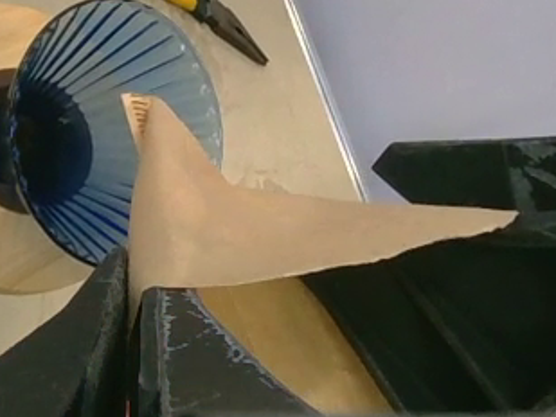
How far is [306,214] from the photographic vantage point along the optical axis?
174 millimetres

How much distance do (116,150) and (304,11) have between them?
0.430m

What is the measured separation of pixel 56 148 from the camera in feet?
1.039

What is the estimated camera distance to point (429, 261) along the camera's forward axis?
195mm

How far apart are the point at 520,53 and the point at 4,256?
1.503 feet

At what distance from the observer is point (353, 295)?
20.6 centimetres

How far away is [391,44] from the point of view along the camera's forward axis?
679 millimetres

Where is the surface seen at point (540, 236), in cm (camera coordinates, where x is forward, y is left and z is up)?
(17.5, -5.6, -0.5)

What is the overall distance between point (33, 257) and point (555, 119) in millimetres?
447

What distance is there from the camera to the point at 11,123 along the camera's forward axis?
243 mm

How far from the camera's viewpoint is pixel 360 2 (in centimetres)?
68.7

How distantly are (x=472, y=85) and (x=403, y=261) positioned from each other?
18.74 inches

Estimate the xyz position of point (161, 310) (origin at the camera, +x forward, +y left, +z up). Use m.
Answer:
(0.106, 0.016, -0.014)

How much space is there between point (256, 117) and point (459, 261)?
1.394ft

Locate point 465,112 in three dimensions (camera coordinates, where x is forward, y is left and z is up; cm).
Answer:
(65.4, -15.2, 8.1)

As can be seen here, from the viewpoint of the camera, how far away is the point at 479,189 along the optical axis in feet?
0.914

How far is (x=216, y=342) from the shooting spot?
0.318 feet
